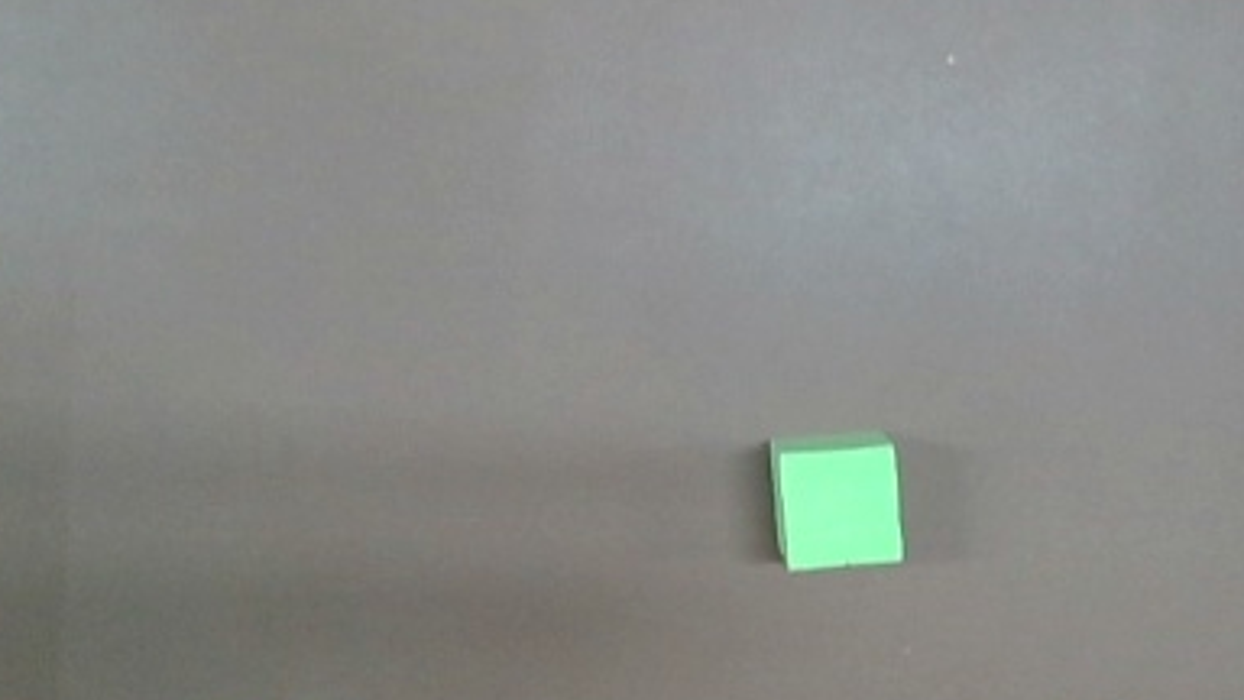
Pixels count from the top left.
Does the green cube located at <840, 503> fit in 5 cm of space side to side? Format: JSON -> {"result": false}
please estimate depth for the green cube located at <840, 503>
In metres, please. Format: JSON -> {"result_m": 0.631}
